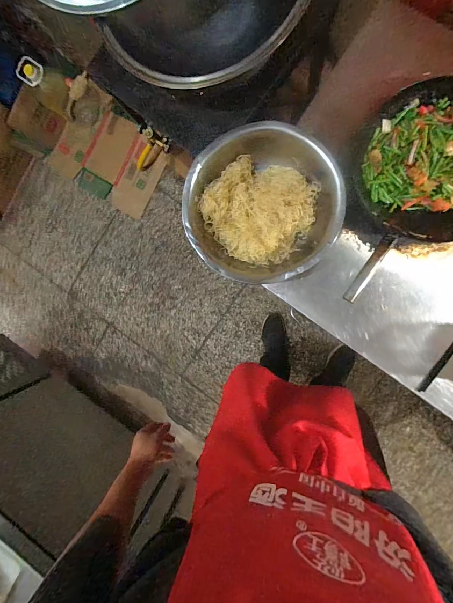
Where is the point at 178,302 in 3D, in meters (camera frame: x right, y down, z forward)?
(-0.245, 0.000, 1.569)

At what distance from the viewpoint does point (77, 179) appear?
161.3 cm

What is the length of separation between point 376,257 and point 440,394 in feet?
1.18

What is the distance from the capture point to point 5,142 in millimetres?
1554

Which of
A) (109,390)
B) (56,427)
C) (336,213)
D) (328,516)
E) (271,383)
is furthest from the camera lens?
(109,390)

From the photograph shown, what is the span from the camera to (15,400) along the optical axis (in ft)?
4.15

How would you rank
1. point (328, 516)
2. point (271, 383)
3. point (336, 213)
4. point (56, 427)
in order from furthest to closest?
point (56, 427) → point (271, 383) → point (336, 213) → point (328, 516)

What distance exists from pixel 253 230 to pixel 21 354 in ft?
5.01

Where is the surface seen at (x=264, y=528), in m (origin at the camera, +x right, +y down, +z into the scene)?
(0.040, 0.238, 0.334)

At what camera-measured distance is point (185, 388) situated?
1.59 meters

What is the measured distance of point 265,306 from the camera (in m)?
1.50

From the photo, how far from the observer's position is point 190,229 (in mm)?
639

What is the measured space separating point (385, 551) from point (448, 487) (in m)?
1.53

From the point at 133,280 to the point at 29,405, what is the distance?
706 millimetres

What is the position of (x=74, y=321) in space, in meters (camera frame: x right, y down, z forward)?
(-0.835, 0.101, 1.684)

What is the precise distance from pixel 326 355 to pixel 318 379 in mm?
122

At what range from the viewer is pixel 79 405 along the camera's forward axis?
1.50 meters

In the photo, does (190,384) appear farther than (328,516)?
Yes

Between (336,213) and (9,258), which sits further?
(9,258)

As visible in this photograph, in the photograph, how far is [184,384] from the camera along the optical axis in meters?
1.59

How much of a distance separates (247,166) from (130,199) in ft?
3.55

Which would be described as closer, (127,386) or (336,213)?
(336,213)

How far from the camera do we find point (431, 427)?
1.45 metres
